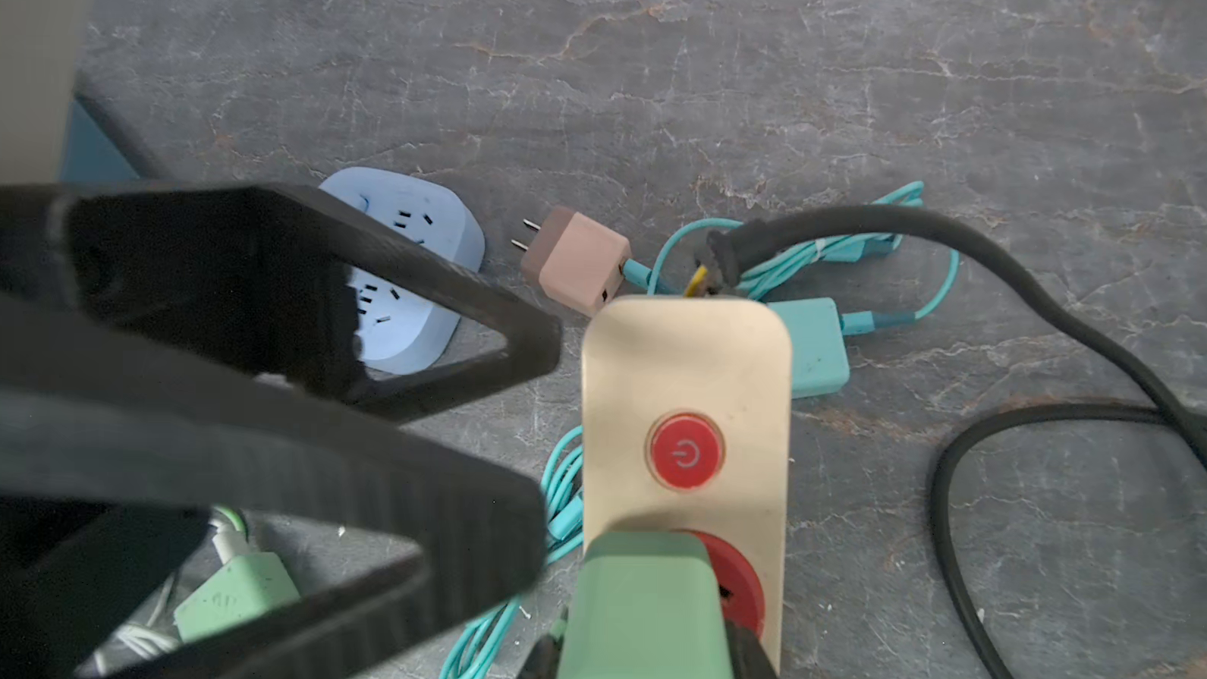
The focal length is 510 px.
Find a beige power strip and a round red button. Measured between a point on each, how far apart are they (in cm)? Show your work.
Beige power strip: at (684, 363), depth ≈ 11.1 cm
Round red button: at (684, 452), depth ≈ 11.2 cm
Offset in the image plane ≈ 1.8 cm
Depth offset = 11.2 - 11.1 = 0.1 cm
Straight-line distance = √(offset in the image plane² + depth offset²) = √(1.8² + 0.1²) = 1.8 cm
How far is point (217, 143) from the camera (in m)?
0.35
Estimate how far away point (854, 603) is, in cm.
22.7
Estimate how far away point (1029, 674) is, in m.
0.21
